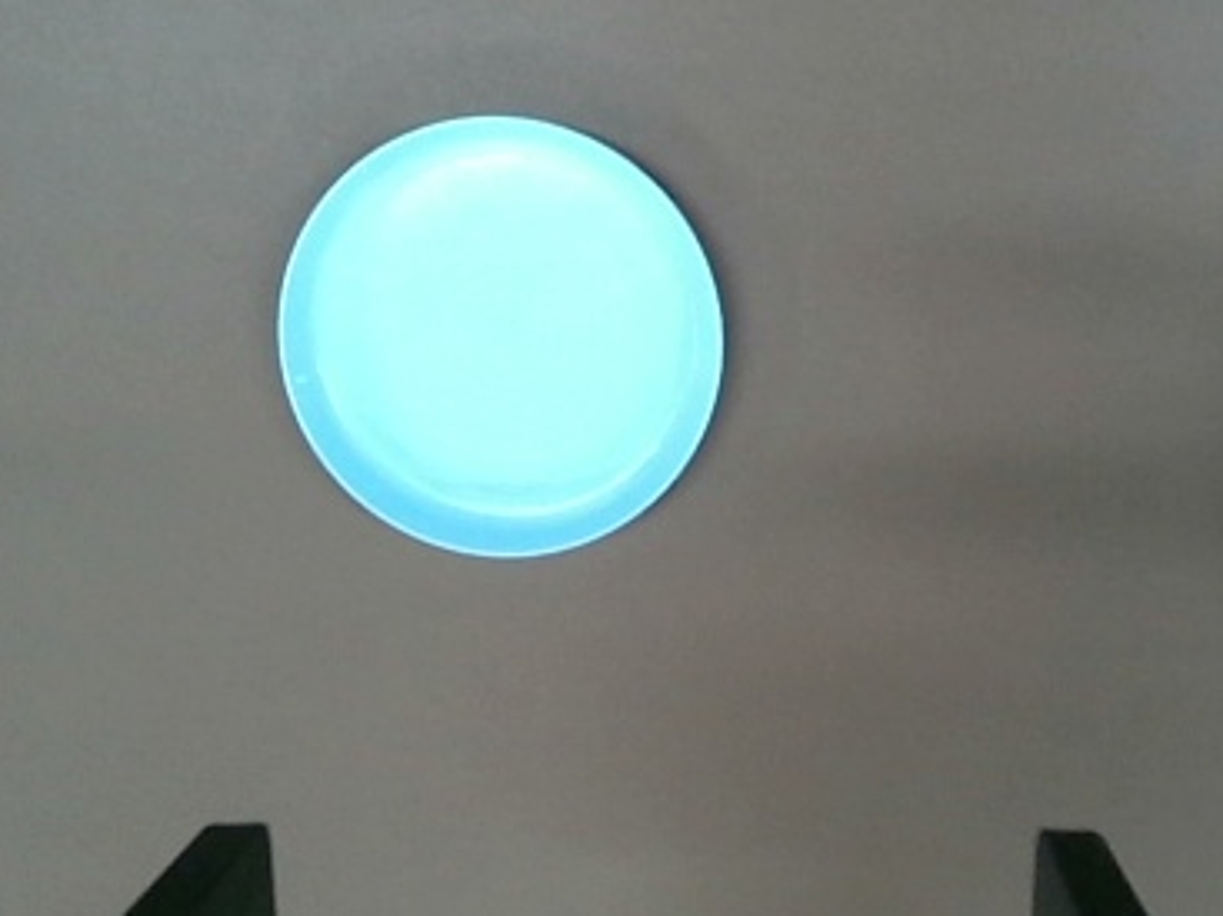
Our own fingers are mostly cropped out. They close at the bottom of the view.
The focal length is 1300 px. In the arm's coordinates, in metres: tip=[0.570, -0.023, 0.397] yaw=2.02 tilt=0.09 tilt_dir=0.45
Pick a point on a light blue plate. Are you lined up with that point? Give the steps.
Light blue plate: pixel (498, 298)
Where the gripper would land: (709, 400)
Gap right in the picture ≈ -0.089 m
Gap up in the picture ≈ 0.044 m
Picture right, in the arm's axes = (cos(yaw), sin(yaw)) = (cos(2.02), sin(2.02)) = (-0.434, 0.901)
Picture up, in the arm's axes = (-sin(yaw), cos(yaw)) = (-0.901, -0.434)
Move = gap right × picture right + gap up × picture up = -0.089 × (-0.434, 0.901) + 0.044 × (-0.901, -0.434) = (-0.001, -0.099) m
Target = tip + move = (0.570, -0.023) + (-0.001, -0.099) = (0.569, -0.122) m
Distance to move = √((-0.001)² + (-0.099)²) = 0.099 m
Lined up (within 0.02 m)? 0.099 ≥ 0.02, so no
